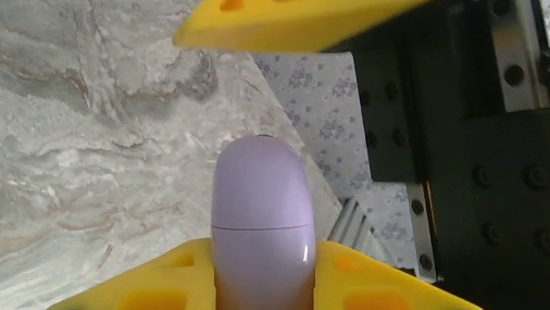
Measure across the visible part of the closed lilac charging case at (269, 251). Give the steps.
Physical size ≈ 1.7 cm
Edge pixels: (212, 251), (315, 251)
Size in pixels = 315 - 212 = 103 px
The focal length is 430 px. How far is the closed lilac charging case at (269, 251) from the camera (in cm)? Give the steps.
Distance from the camera = focal length * physical size / size in pixels = 430 * 1.7 / 103 = 7.1 cm
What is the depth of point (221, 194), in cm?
7.4
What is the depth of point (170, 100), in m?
0.534
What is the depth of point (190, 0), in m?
0.690
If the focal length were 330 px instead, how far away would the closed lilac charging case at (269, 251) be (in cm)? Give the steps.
Distance from the camera = focal length * physical size / size in pixels = 330 * 1.7 / 103 = 5.4 cm
